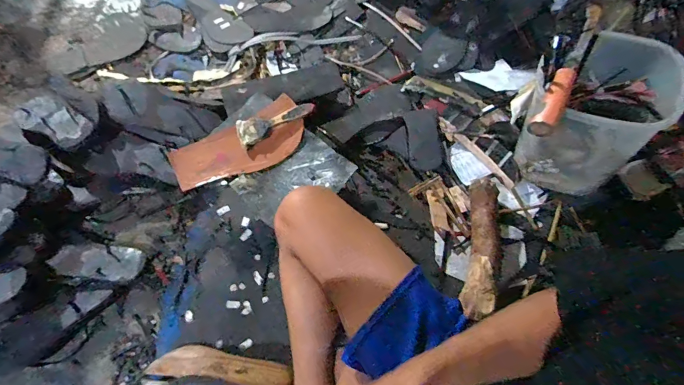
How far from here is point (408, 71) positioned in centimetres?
86.7

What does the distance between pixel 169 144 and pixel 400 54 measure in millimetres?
566

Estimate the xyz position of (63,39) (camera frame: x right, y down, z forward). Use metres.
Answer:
(-0.696, -0.382, 0.925)

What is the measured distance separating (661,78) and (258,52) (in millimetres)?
789

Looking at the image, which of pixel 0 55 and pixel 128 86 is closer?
pixel 128 86

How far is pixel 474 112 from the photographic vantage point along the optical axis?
782 millimetres

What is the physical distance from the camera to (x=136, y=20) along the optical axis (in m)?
0.946

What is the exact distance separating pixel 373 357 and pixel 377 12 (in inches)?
32.46

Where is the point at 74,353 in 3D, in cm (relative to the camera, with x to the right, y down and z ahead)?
(-47.1, 28.3, 65.3)

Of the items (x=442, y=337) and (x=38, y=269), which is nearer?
(x=442, y=337)

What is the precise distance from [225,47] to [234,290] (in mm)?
588

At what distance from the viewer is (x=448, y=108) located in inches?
31.22

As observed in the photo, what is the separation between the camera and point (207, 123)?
0.775 m

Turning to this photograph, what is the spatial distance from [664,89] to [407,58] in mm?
493

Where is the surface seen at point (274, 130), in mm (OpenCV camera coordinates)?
(-124, -114, 684)

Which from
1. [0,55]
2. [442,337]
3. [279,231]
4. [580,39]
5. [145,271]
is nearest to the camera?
[442,337]

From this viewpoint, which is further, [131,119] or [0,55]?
[0,55]

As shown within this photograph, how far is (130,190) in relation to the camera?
746 millimetres

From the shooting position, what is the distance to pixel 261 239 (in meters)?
0.718

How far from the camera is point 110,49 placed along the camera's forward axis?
2.997 ft

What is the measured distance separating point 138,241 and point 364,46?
2.188ft

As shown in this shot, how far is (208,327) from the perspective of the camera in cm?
65.6

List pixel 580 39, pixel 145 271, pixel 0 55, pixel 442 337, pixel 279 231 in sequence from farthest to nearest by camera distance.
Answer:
pixel 0 55
pixel 145 271
pixel 580 39
pixel 279 231
pixel 442 337
